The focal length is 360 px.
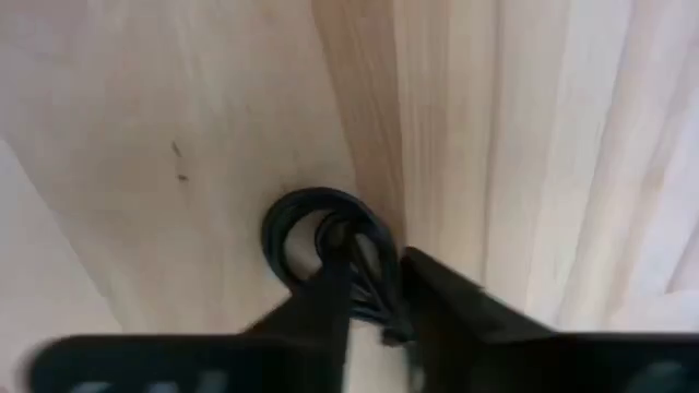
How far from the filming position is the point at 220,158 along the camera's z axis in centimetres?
9.2

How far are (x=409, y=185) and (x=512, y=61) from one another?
43mm

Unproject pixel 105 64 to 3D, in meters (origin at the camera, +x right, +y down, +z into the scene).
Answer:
(-0.053, -0.030, 0.078)

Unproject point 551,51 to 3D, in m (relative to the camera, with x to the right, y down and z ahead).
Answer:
(0.055, -0.040, 0.094)

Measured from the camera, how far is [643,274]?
14.6 cm

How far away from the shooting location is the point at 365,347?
0.435 feet

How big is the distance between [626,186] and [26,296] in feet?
0.634

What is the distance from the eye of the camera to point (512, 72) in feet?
0.312

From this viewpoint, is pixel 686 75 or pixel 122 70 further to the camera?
pixel 686 75

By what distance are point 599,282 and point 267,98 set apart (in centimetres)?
14.8

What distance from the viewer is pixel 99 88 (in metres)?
0.080

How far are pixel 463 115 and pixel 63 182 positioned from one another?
0.106 m

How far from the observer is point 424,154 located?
0.102m

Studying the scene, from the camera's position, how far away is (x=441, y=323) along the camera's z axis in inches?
2.91

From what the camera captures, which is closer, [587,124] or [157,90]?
[157,90]

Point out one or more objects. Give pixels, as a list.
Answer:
- small black coiled cable (322, 235)

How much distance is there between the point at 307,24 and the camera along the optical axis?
8.1 centimetres

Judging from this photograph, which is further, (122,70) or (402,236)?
(402,236)
